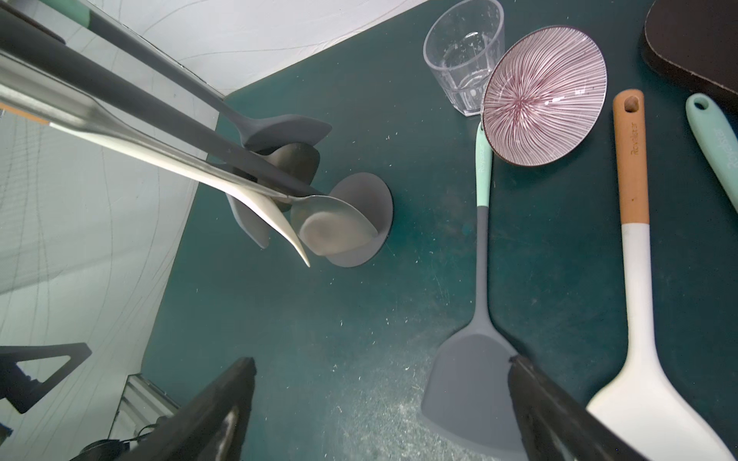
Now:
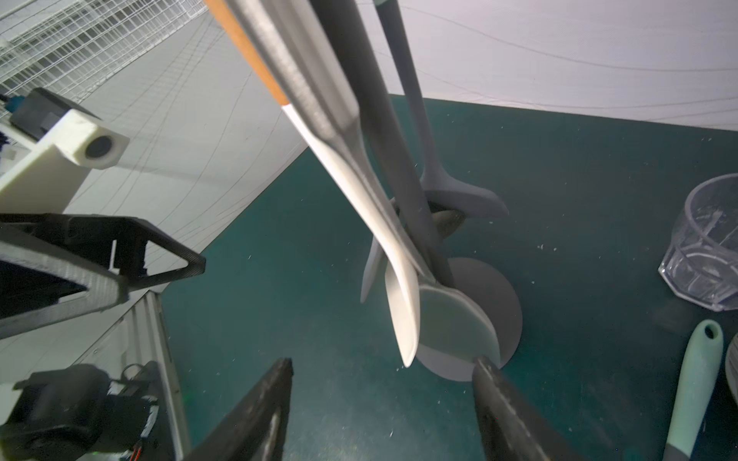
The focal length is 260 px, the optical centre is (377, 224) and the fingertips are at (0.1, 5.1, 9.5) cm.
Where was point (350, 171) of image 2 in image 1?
[124, 141]
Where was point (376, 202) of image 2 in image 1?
[169, 155]
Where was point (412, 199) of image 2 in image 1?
[214, 146]
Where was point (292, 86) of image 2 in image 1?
[33, 107]
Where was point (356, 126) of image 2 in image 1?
[98, 111]
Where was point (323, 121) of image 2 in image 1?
[67, 116]
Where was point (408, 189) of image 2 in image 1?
[202, 139]
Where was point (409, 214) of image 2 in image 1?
[225, 158]
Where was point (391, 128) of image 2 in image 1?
[149, 102]
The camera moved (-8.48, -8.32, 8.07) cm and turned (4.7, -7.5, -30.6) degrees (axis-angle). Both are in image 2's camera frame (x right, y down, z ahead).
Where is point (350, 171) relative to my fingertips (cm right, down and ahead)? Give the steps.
In image 1: (124, 141)
Lens distortion: small
Without the rotation = (124, 141) rotated by (-4.7, 7.5, 30.6) degrees = (249, 76)
Parallax in x = 249 - 350 = -101 px
Pixels from centre = 249 - 377 = -128 px
Depth = (focal length * move right - pixels from centre * move ahead) / parallax = (260 * (-8.48) - (-128) * 8.07) / (-101) = (-2204.8 - (-1032.96)) / (-101) = -1171.84 / (-101) = 11.6 cm
Right of the camera ≈ -1.2 cm
Down from the camera ≈ -2.2 cm
Offset = (right, down, depth) - fingertips = (-1.2, -2.2, 11.6) - (0.1, 5.1, 9.5) = (-1.3, -7.3, 2.1) cm
Between the fingers? no
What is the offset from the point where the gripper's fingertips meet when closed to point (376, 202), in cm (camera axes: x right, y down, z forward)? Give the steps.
In image 1: (169, 155)
Lens distortion: small
Without the rotation = (169, 155) rotated by (-4.7, 7.5, 30.6) degrees = (274, 104)
Parallax in x = 274 - 376 = -102 px
Pixels from centre = 274 - 377 = -103 px
Depth = (focal length * move right - pixels from centre * move ahead) / parallax = (260 * (-8.48) - (-103) * 8.07) / (-102) = (-2204.8 - (-831.21)) / (-102) = -1373.59 / (-102) = 13.5 cm
Right of the camera = (x - centre x) * depth / focal length = (376 - 377) * 13.5 / 260 = -0.1 cm
Down from the camera = (y - centre y) * depth / focal length = (202 - 224) * 13.5 / 260 = -1.1 cm
Offset = (right, down, depth) - fingertips = (-0.1, -1.1, 13.5) - (0.1, 5.1, 9.5) = (-0.2, -6.2, 4.0) cm
Between the fingers? no
